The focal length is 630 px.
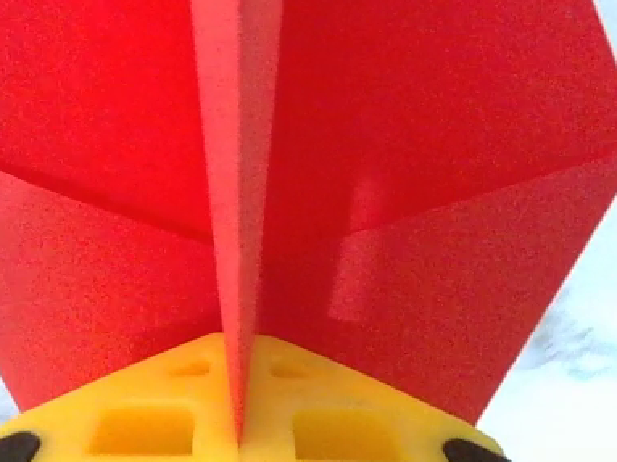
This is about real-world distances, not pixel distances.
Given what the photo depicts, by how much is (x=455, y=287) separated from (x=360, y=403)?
0.034m

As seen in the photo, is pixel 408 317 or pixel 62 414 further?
pixel 408 317

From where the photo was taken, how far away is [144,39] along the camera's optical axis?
85 millimetres

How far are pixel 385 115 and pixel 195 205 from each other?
0.098 feet

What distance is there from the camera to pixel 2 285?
0.093 meters

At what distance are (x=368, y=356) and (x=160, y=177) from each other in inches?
1.69

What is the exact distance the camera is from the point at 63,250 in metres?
0.090

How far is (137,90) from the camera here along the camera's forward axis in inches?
3.39

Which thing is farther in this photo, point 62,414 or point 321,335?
point 321,335

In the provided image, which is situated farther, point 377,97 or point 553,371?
point 553,371

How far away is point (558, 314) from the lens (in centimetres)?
14.4

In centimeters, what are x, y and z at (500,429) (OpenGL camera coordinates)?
(4.1, -4.2, -14.5)

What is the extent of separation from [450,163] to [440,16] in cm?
2.1

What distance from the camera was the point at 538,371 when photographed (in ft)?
0.477

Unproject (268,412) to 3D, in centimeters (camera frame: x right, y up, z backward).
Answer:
(-0.5, -2.0, -7.1)

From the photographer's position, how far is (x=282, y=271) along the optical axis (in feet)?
0.306

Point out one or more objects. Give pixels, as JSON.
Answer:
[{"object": "paper plane", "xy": [253, 113]}]

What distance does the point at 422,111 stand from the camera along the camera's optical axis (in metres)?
0.091
